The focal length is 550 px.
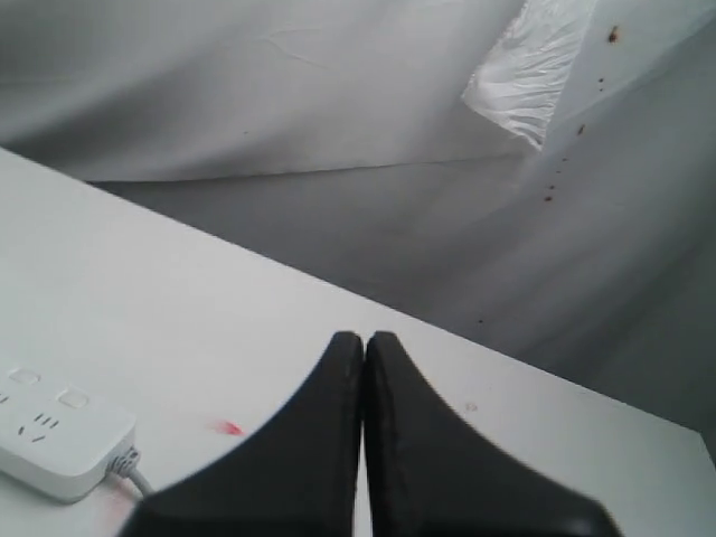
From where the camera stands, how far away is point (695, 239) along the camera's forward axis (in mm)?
839

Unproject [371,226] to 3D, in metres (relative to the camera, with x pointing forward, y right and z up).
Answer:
(0.958, 0.026, 0.032)

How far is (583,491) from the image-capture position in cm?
50.5

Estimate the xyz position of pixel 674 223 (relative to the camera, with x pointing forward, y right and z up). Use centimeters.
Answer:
(83.9, 47.8, 3.3)

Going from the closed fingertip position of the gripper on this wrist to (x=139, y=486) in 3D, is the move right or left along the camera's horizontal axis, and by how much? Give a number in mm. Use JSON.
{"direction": "left", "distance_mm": 149}

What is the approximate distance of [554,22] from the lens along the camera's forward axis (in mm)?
745

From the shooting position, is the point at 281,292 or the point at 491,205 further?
the point at 491,205

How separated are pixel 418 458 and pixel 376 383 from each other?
0.085 ft

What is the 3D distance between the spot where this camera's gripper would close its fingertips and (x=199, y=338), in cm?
44.8

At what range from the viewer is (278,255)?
3.343 feet

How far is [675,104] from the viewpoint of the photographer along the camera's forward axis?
0.785m

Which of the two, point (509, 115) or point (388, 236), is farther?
point (388, 236)

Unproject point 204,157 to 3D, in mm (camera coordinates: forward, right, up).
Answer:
(964, -267, 153)

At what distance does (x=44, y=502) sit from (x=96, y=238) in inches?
13.72

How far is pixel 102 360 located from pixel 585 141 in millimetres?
710

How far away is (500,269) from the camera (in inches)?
36.60

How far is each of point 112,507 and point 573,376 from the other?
0.802m

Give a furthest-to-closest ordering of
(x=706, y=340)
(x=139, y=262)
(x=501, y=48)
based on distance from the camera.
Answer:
(x=706, y=340) > (x=501, y=48) > (x=139, y=262)

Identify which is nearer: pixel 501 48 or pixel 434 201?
pixel 501 48

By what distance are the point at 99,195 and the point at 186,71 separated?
0.287 meters

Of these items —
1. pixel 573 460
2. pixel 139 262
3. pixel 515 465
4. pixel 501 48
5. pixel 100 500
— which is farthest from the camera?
pixel 501 48

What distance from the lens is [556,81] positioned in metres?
0.772

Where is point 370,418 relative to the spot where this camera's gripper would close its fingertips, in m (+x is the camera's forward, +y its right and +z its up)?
(-0.020, 0.001, 0.002)

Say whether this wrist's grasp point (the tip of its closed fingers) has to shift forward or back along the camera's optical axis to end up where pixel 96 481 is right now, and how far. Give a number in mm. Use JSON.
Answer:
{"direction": "forward", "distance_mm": 242}

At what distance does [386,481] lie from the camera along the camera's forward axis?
68mm

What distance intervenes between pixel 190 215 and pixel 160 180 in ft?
0.266

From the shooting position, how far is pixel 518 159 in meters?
0.862
